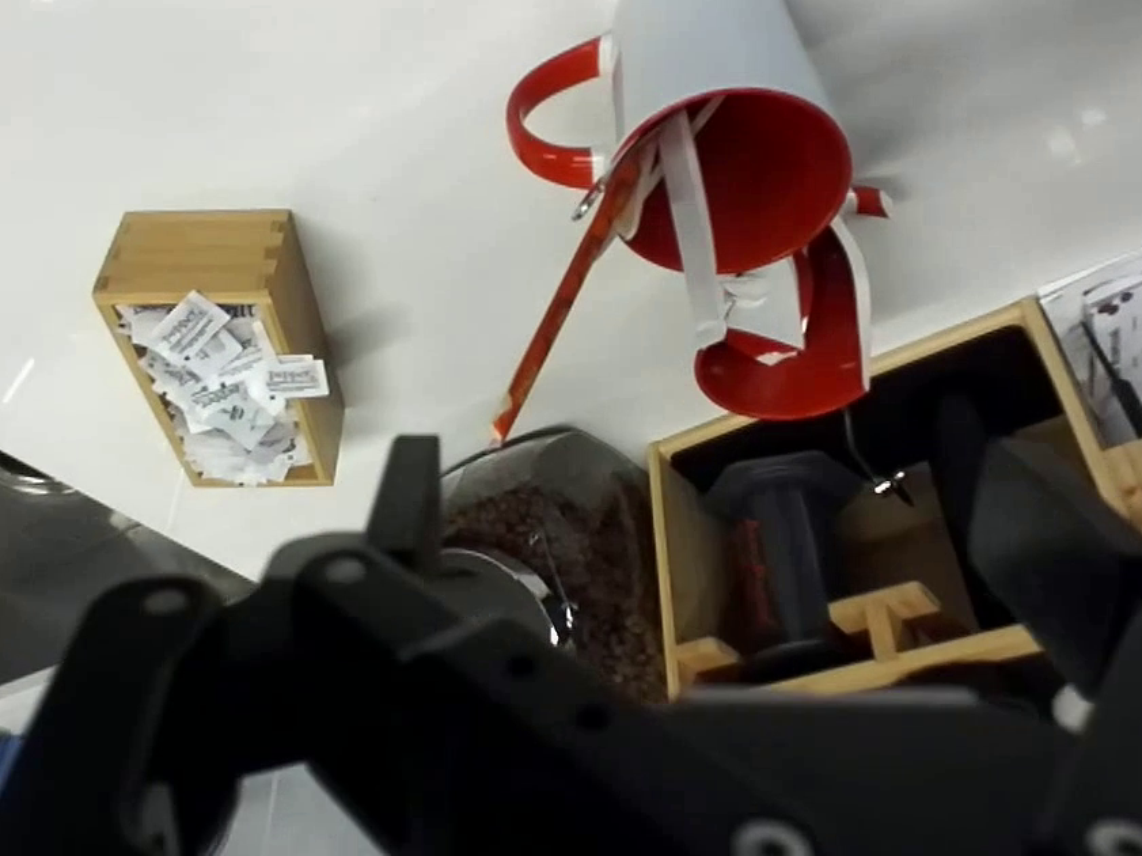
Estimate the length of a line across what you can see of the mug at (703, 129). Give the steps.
True size ≈ 12.1 cm
Edges: (611, 27), (807, 243)
Size in pixels = √((807 - 611)² + (243 - 27)²) = 292 px
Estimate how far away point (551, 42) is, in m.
0.446
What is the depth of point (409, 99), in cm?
47.2
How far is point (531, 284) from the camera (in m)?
0.569
